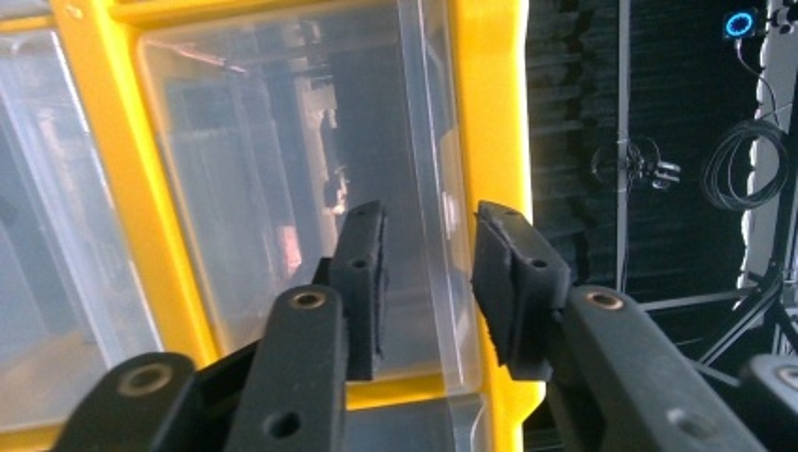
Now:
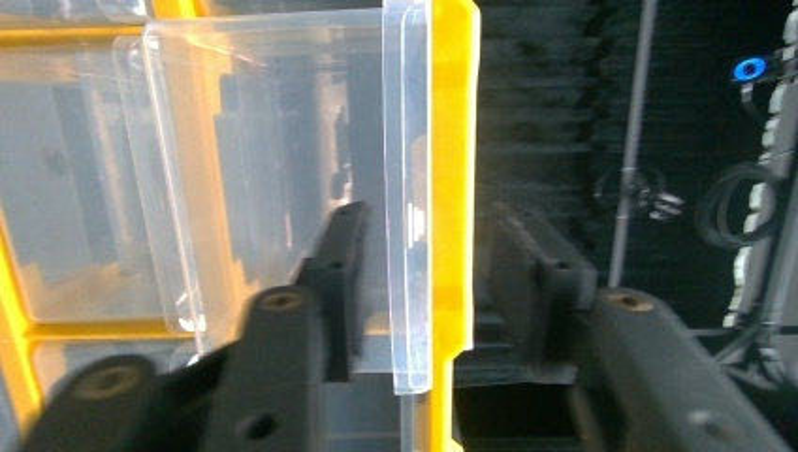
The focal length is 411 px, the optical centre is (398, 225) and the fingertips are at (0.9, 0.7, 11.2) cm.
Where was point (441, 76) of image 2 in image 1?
[476, 40]
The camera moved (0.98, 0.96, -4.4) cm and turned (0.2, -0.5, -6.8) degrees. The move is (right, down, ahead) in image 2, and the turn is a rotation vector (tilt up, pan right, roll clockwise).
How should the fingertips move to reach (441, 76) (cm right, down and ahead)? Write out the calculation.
Match in image 1: (476, 40)
Lens distortion: small
Without the rotation = (476, 40) rotated by (-0.2, 0.5, 6.8) degrees = (501, 52)
Shift in x = 501 - 441 = 60 px
Pixels from centre = 501 - 398 = 103 px
Depth = (focal length · move right - pixels from centre · move ahead) / shift = (411 · 0.98 - 103 · (-4.4)) / 60 = (402.78 - (-453.2)) / 60 = 855.98 / 60 = 14.3 cm
Right of the camera = (x - centre x) · depth / focal length = (441 - 398) · 14.3 / 411 = 1.5 cm
Down from the camera = (y - centre y) · depth / focal length = (76 - 225) · 14.3 / 411 = -5.2 cm
Offset = (right, down, depth) - fingertips = (1.5, -5.2, 14.3) - (0.9, 0.7, 11.2) = (0.6, -5.9, 3.1) cm
Would closing now pinch that exact spot? no
